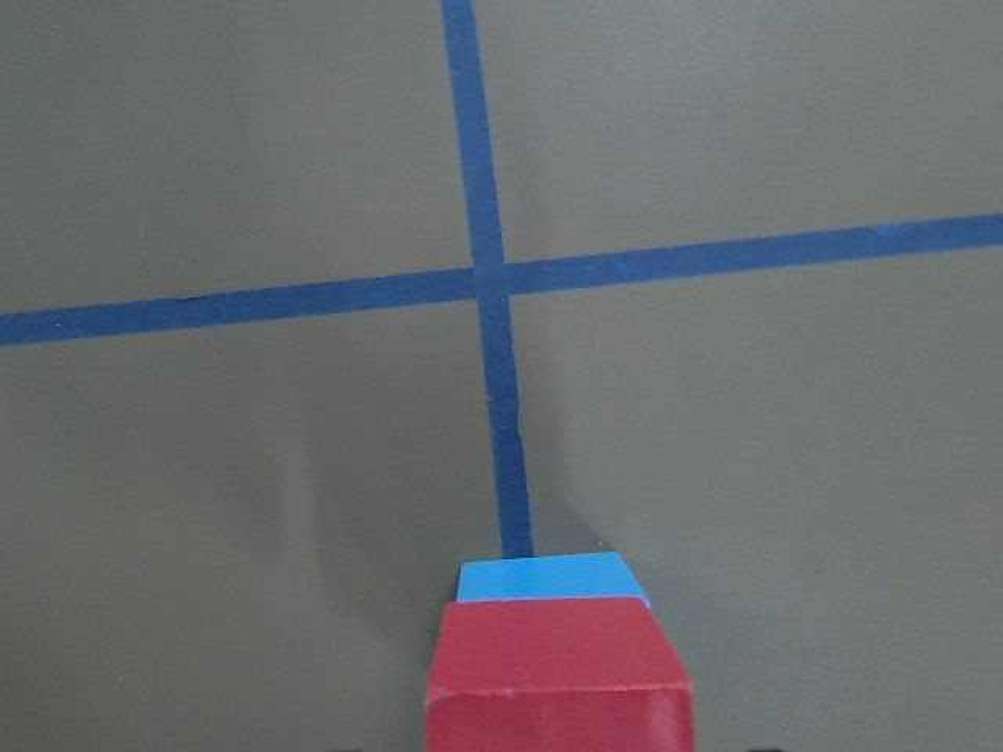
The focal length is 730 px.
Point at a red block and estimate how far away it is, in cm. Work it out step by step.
Location: (569, 674)
Endpoints: (431, 674), (687, 674)
Size in pixels = 687 - 431 = 256 px
Real size ≈ 5.0 cm
Depth = focal length · real size / size in pixels = 730 · 5.0 / 256 = 14.3 cm
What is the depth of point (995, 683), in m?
0.233
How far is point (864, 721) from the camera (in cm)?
23.4
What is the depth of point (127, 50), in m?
0.226
